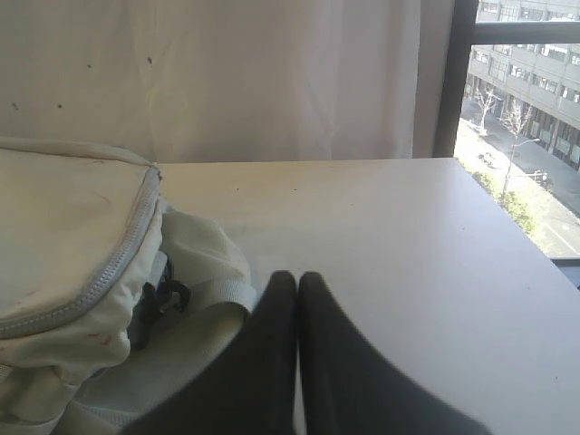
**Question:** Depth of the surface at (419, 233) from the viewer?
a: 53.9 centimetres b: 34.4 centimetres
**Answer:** a

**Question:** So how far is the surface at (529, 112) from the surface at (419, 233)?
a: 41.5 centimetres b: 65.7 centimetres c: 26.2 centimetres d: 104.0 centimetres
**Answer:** d

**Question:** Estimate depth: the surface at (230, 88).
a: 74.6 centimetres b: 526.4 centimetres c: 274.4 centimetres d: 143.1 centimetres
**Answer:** a

